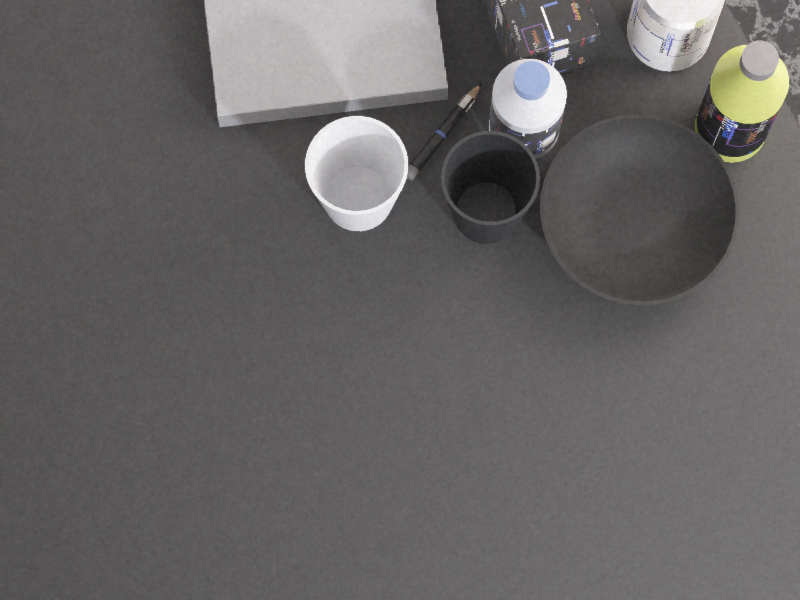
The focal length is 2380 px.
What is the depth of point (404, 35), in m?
2.06
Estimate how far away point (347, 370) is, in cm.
202.2
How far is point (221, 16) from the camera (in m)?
2.07
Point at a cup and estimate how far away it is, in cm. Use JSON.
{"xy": [489, 184], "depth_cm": 206.0}
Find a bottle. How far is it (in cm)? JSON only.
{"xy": [742, 100], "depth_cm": 194.0}
